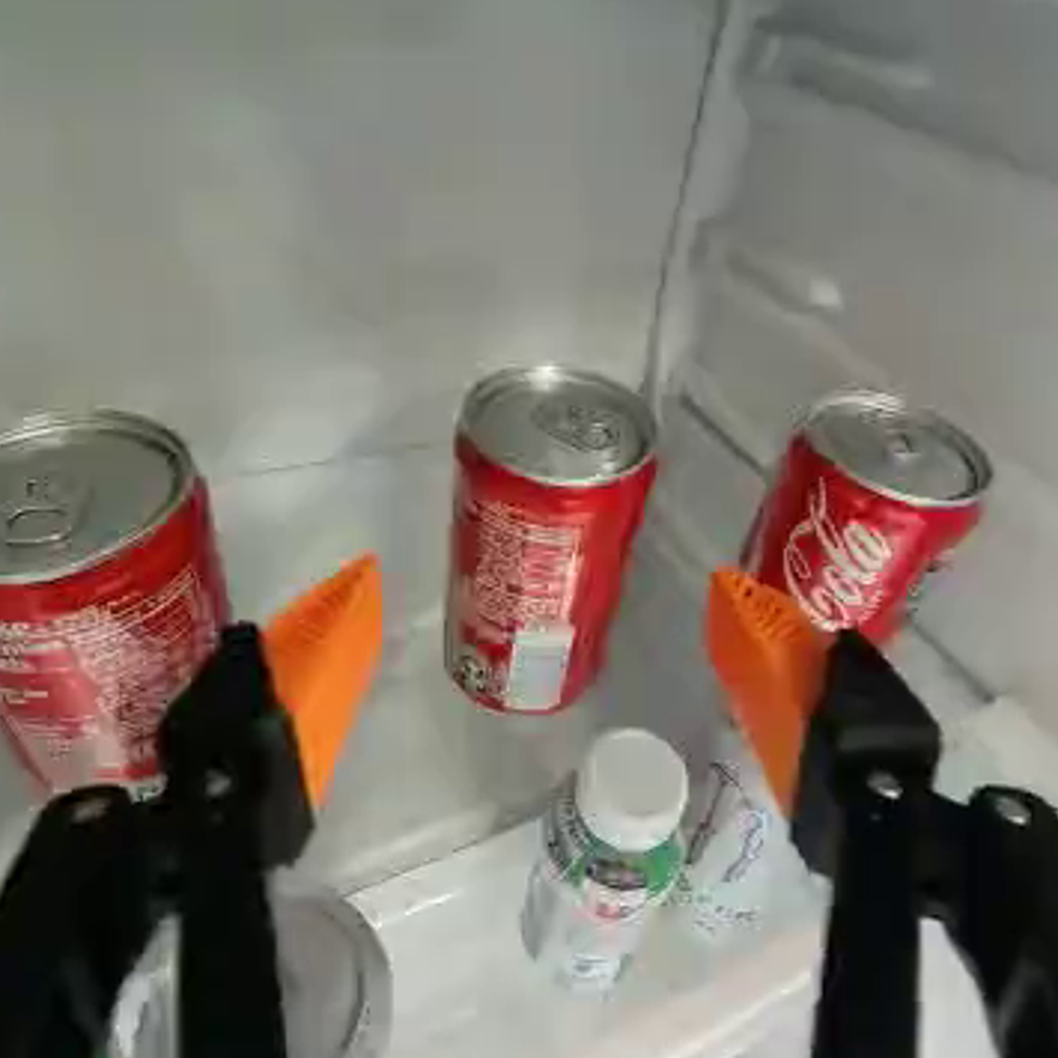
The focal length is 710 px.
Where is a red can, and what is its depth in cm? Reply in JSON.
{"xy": [549, 549], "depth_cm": 18.9}
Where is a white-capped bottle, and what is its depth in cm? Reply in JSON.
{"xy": [603, 868], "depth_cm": 25.8}
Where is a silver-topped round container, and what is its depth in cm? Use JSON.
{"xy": [314, 999], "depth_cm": 18.2}
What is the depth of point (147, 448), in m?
0.166
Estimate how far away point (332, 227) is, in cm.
28.9
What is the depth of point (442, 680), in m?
0.415
